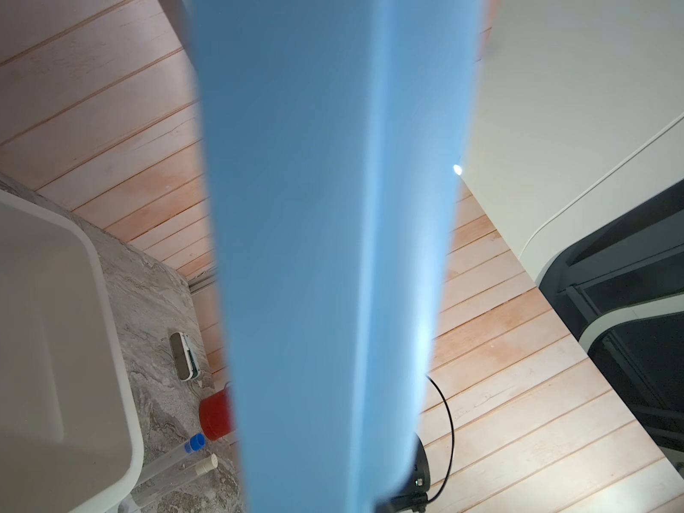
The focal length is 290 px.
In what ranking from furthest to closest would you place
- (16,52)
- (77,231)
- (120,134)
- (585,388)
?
(585,388) → (120,134) → (16,52) → (77,231)

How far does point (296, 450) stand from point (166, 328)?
0.689 m

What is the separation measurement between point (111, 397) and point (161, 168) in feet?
1.425

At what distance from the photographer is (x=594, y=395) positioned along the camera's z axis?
76.3 centimetres

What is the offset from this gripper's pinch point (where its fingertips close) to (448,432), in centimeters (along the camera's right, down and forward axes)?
(27.9, 37.1, 66.0)

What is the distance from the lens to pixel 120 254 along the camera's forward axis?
1.942 ft

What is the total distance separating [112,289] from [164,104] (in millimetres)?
336

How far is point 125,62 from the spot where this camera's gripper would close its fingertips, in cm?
51.4

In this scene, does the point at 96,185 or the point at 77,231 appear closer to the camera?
the point at 77,231

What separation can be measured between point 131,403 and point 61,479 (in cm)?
6.5

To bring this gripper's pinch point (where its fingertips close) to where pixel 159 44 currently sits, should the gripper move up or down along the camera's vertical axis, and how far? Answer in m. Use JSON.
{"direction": "up", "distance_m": 0.329}

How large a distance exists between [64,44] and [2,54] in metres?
0.065

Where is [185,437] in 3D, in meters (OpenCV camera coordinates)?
(-0.316, 0.340, 0.545)

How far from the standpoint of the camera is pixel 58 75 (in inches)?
13.92

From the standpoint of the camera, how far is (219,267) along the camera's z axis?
0.236ft

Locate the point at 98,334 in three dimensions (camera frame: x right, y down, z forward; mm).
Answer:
(-227, 67, 248)

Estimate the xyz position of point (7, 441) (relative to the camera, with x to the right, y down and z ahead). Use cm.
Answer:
(-28.3, 14.6, 21.6)

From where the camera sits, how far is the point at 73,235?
0.853 feet

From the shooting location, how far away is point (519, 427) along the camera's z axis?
2.456 ft

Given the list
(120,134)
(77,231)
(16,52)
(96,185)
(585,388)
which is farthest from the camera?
(585,388)

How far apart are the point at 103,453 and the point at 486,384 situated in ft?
2.710

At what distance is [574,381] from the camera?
776 mm

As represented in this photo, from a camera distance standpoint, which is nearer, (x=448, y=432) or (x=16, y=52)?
(x=16, y=52)

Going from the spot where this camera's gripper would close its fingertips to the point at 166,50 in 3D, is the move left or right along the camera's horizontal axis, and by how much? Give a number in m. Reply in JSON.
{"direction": "left", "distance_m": 0.243}

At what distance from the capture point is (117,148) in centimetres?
46.4

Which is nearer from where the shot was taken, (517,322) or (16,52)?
(16,52)

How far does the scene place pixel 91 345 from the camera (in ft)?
0.802
